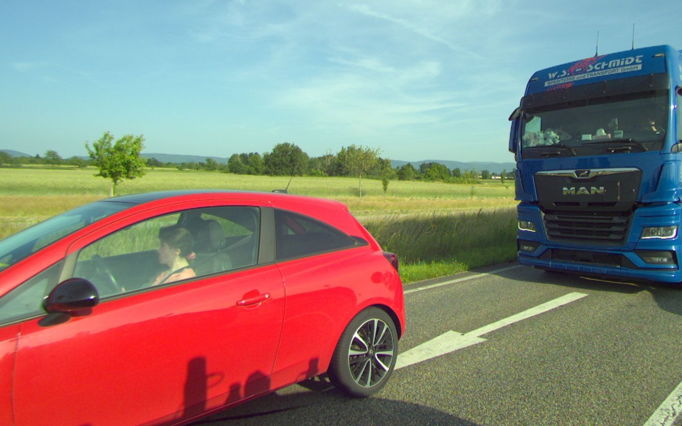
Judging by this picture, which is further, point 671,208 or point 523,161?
point 523,161

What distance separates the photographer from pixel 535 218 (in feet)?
24.4

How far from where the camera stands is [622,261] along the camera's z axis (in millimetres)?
6659

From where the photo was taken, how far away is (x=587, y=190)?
266 inches

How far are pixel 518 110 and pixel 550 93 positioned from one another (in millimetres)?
577

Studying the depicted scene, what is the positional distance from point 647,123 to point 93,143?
25.6 m

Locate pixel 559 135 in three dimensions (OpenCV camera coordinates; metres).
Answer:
(4.10, -1.39, 8.13)

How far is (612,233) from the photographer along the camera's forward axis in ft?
21.7

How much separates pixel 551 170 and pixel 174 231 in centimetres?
636

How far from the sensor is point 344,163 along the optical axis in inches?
1301

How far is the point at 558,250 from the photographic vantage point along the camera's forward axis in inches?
287

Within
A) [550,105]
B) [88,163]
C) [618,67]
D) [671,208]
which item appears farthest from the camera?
[88,163]

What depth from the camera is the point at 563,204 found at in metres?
7.05

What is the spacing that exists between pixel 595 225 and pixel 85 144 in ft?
84.4

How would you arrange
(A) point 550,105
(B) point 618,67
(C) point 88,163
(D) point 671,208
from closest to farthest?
(D) point 671,208, (B) point 618,67, (A) point 550,105, (C) point 88,163

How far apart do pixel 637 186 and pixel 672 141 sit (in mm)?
761

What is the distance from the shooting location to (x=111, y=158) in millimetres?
24004

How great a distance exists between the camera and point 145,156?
25.9 meters

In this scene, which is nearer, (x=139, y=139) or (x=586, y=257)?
(x=586, y=257)

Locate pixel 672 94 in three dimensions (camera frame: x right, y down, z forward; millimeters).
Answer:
(4706, -1611, 6068)

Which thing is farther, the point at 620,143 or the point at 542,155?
the point at 542,155

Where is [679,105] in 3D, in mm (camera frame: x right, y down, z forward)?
(4839, -1476, 6104)

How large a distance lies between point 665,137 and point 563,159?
1382 mm
